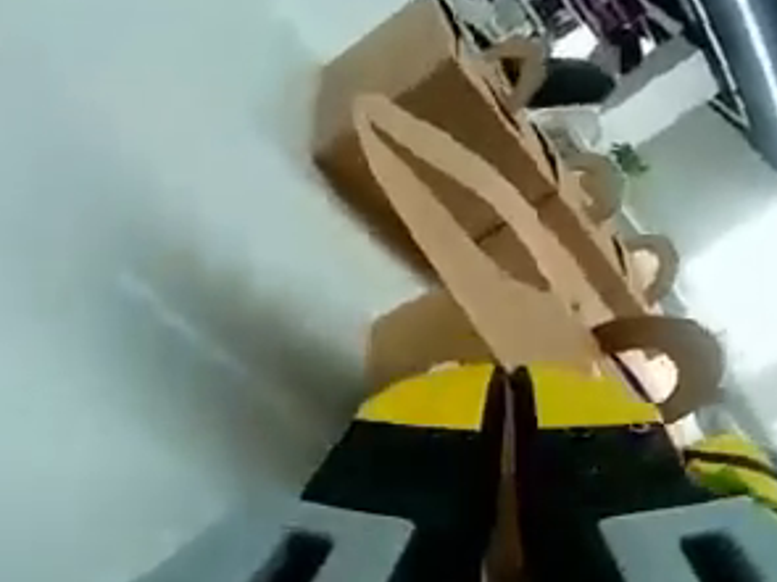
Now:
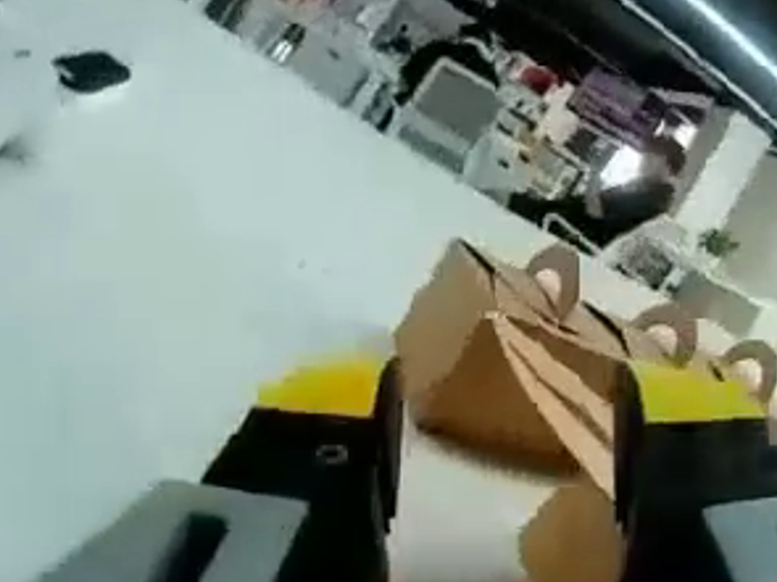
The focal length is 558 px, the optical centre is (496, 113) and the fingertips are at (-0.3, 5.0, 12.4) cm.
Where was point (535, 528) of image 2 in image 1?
[387, 327]
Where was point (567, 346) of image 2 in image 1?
[507, 137]
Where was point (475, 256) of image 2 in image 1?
[447, 14]
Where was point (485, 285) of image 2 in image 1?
[450, 41]
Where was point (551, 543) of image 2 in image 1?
[397, 354]
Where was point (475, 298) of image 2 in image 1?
[432, 50]
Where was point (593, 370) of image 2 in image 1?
[523, 170]
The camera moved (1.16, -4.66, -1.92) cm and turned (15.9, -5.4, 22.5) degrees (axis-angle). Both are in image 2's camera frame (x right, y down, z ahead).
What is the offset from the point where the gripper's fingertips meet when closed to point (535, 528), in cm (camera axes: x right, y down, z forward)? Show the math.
Match in image 1: (387, 327)
Lens distortion: too large to triangulate
Depth by eye ≈ 18.3 cm
Right of the camera ≈ 1.6 cm
Down from the camera ≈ 17.1 cm
From the fingertips = (right, down, depth) − fingertips = (1.6, 17.1, 18.3) − (-0.3, 5.0, 12.4) = (1.9, 12.1, 5.9) cm
If I closed now, would that point be between the fingertips? no
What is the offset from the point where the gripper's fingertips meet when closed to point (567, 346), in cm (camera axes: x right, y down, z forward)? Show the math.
Match in image 1: (507, 137)
Lens distortion: too large to triangulate
Depth by eye ≈ 27.0 cm
Right of the camera ≈ 3.7 cm
Down from the camera ≈ 12.1 cm
From the fingertips = (right, down, depth) − fingertips = (3.7, 12.1, 27.0) − (-0.3, 5.0, 12.4) = (4.0, 7.1, 14.6) cm
If I closed now, would that point be between the fingertips? no
